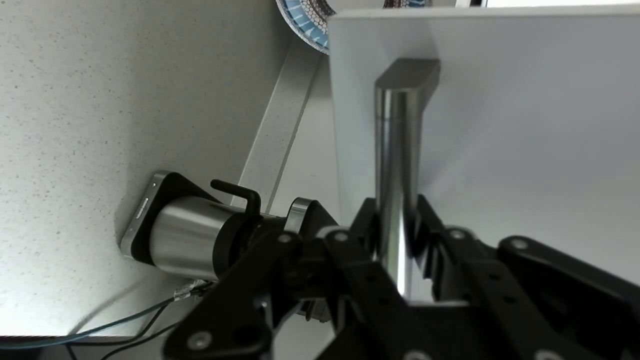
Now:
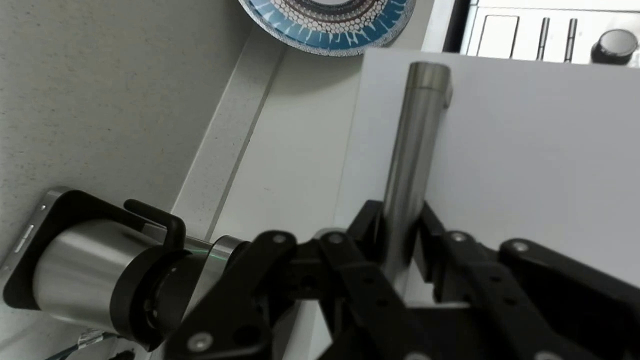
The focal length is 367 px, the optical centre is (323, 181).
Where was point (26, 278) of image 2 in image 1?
[144, 240]
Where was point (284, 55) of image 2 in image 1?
[320, 64]
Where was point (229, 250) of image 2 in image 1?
[304, 207]
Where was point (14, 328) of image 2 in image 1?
[131, 280]
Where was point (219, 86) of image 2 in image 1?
[267, 91]
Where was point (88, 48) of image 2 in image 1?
[181, 63]
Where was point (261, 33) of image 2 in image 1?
[300, 46]
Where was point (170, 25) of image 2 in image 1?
[234, 42]
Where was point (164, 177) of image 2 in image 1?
[228, 168]
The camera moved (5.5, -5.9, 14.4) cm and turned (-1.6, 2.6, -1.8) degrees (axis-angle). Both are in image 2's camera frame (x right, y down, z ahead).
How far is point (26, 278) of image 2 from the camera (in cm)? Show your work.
Same point in image 1: (144, 240)
Lens distortion: small
With the camera's turn undone = (144, 240) rotated by (1.6, -2.6, 1.8) degrees = (122, 225)
Disparity in x = 122 - 26 = 96 px
Pixels from centre = 122 - 323 = -201 px
Depth = (focal length * move right - pixels from centre * move ahead) / disparity = (367 * 5.5 - (-201) * 14.4) / 96 = (2018.5 - (-2894.4)) / 96 = 4912.9 / 96 = 51.2 cm
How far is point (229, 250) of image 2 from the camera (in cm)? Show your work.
Same point in image 1: (304, 207)
Lens distortion: small
With the camera's turn undone = (304, 207) rotated by (1.6, -2.6, 1.8) degrees = (287, 196)
Disparity in x = 287 - 229 = 58 px
Pixels from centre = 287 - 323 = -36 px
Depth = (focal length * move right - pixels from centre * move ahead) / disparity = (367 * 5.5 - (-36) * 14.4) / 58 = (2018.5 - (-518.4)) / 58 = 2536.9 / 58 = 43.7 cm
